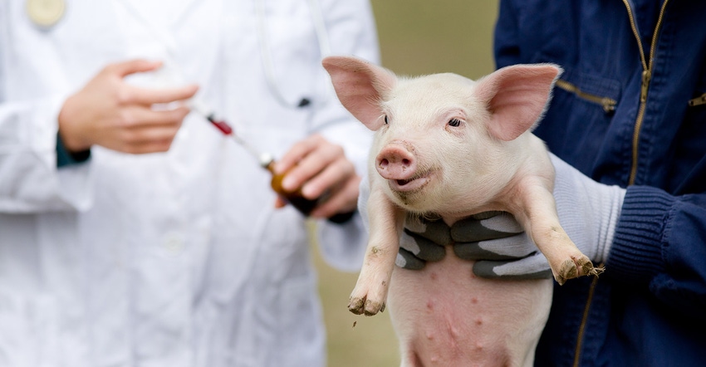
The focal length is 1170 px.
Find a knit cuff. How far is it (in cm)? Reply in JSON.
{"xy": [639, 235], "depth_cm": 107.7}
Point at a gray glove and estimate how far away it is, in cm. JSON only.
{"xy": [513, 244], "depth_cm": 104.9}
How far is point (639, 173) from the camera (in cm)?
111.6
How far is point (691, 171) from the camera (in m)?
1.092
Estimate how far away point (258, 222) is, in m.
1.493
